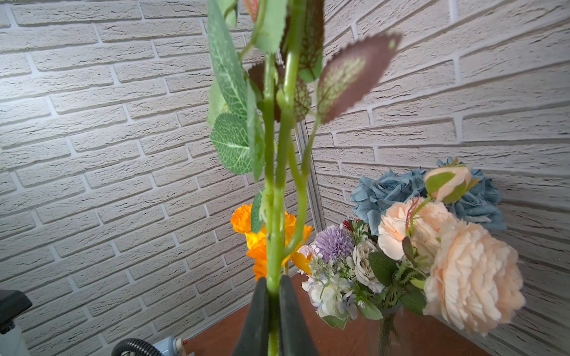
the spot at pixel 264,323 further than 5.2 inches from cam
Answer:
No.
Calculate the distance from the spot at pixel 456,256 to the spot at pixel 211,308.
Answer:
Around 30.2 inches.
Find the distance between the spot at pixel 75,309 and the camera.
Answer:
Around 21.4 inches.
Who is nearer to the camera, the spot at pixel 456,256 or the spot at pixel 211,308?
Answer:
The spot at pixel 456,256.
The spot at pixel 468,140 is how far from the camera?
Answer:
Around 13.8 inches.
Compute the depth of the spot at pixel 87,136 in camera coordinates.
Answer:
Around 20.5 inches.
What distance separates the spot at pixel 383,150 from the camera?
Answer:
Around 19.9 inches.
